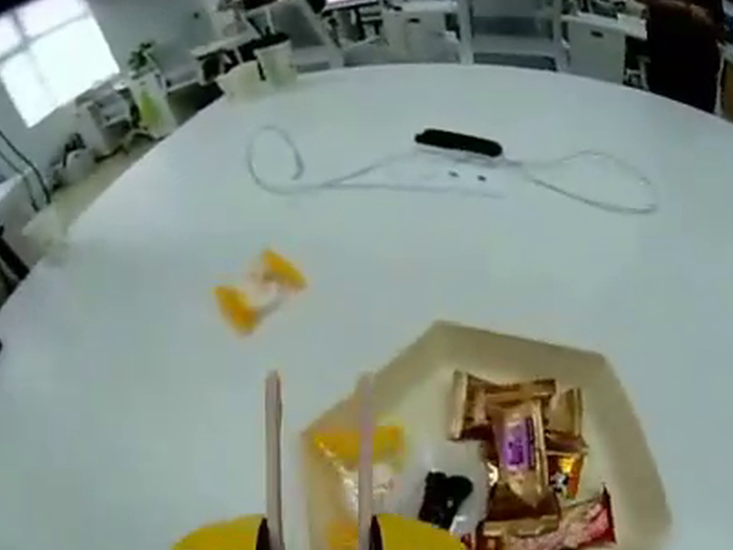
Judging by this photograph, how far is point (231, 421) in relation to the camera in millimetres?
251

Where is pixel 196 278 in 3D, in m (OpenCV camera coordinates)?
(-0.177, 0.000, 0.378)

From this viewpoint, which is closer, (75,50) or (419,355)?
(419,355)

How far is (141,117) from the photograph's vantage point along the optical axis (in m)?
3.236

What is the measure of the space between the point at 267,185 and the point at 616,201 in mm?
430

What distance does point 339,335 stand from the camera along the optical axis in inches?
11.58

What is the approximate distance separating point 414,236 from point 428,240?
1.5cm

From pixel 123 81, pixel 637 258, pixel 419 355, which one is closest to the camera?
pixel 419 355

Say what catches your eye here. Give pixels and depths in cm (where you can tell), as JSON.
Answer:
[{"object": "yellow-wrapped snack", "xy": [361, 461]}, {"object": "cream hexagonal container", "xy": [635, 433], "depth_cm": 17.2}, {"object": "white cable", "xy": [410, 187]}]

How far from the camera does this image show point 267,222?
426 mm

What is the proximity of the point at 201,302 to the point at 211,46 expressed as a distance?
11.826 feet

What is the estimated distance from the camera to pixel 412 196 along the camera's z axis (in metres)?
0.416

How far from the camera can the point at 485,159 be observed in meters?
0.456

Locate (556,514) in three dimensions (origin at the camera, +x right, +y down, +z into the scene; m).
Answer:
(0.104, 0.118, 0.155)

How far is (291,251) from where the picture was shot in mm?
380

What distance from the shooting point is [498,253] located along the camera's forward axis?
334mm

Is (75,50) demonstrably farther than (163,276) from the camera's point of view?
Yes

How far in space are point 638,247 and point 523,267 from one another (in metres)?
0.138
